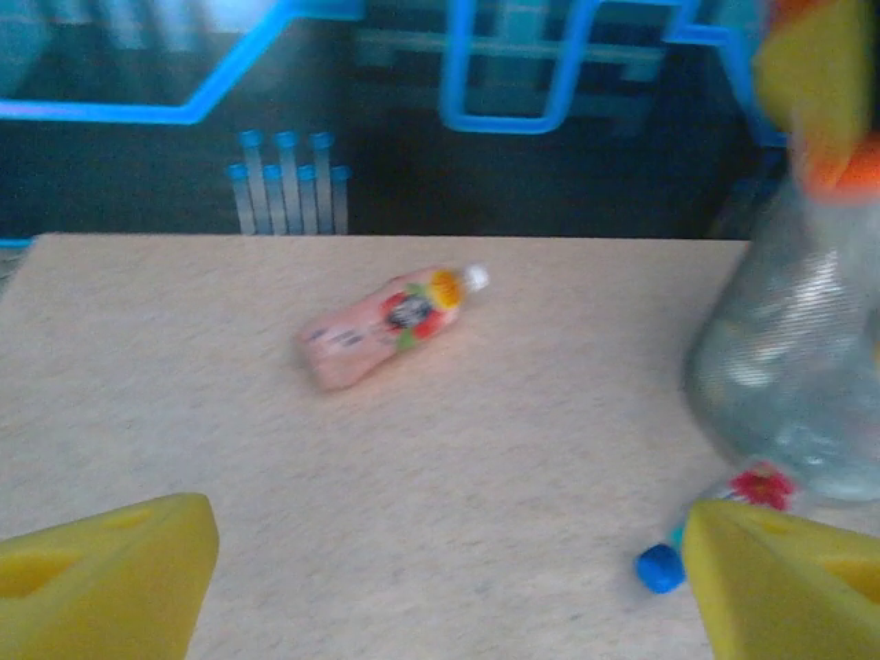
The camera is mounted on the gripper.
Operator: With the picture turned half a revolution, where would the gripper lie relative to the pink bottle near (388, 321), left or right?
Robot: left
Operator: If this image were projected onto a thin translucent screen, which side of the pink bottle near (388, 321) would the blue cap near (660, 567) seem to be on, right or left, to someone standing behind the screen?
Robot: left
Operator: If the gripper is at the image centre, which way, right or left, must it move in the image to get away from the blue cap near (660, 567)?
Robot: left
